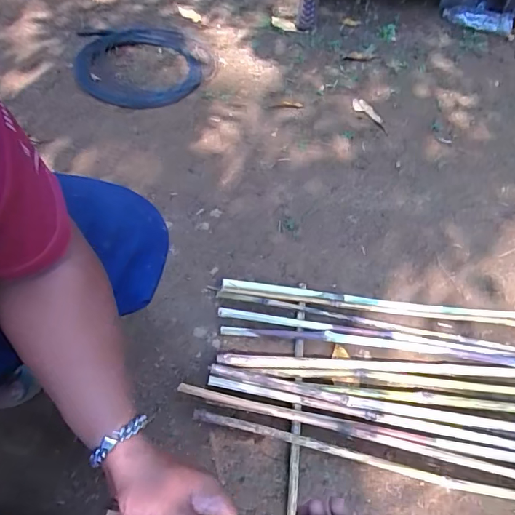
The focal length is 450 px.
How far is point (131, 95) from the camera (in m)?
1.269
